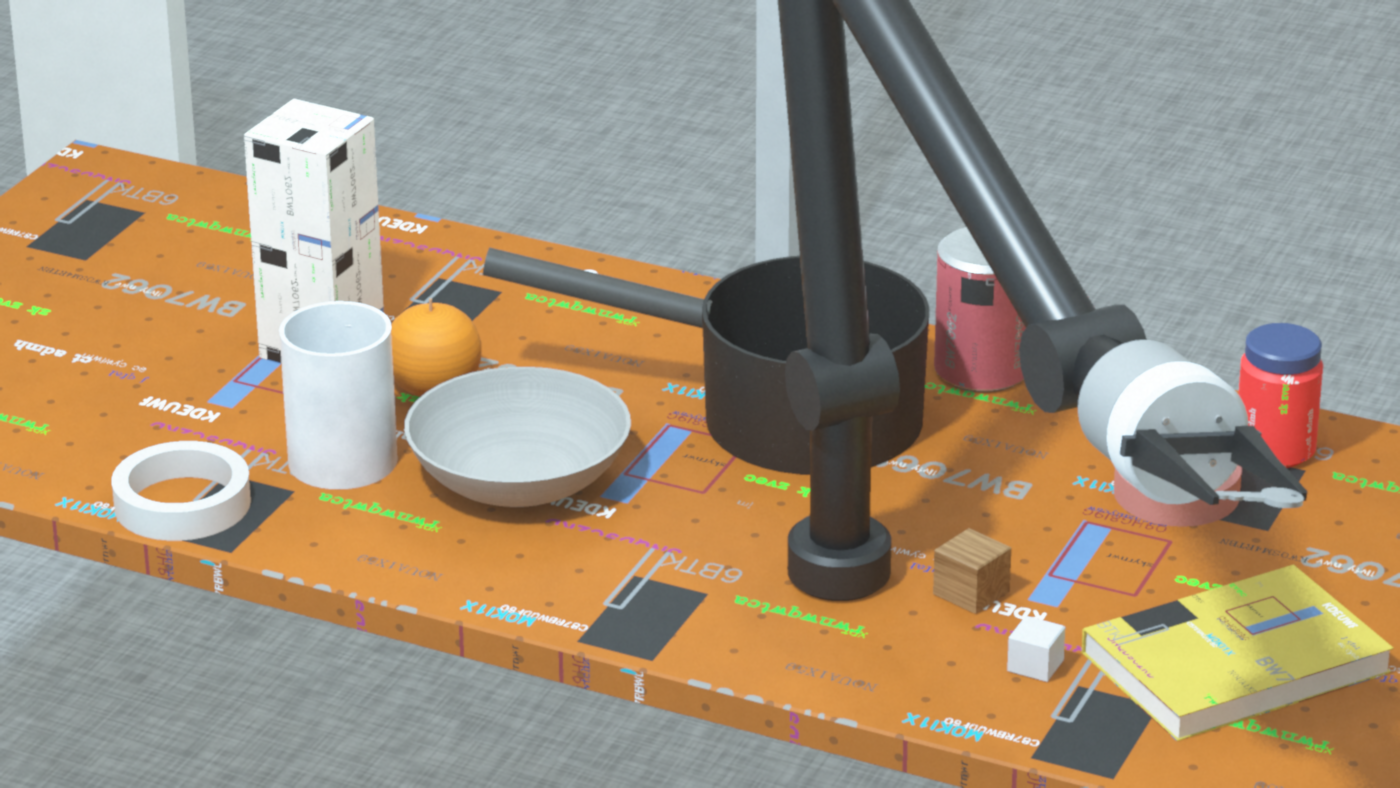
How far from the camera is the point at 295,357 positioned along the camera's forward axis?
2.839m

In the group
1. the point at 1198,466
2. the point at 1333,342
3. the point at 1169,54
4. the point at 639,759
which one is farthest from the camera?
the point at 1169,54

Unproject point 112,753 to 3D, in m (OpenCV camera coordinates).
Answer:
(-0.582, 0.356, 3.882)

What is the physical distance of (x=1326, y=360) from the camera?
4.549m

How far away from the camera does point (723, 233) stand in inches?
190.03

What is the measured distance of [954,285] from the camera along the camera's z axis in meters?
2.962

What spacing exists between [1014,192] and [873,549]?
1.288 ft

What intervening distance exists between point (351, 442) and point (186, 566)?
153mm

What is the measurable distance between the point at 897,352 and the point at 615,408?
21.4 centimetres

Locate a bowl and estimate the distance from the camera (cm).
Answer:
(517, 434), 293.4 cm

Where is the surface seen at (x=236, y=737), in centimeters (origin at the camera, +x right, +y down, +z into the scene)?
(-46.2, 34.2, 390.5)

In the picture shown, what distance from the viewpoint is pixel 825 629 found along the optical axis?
2721mm

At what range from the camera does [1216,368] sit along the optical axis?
178.52 inches

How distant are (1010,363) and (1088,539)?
21.7cm

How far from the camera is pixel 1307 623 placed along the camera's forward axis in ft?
8.820

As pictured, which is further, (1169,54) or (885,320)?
(1169,54)

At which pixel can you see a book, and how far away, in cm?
[1236, 652], 265.8 cm

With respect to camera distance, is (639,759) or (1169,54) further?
(1169,54)

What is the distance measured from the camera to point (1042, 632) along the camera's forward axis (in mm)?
2664
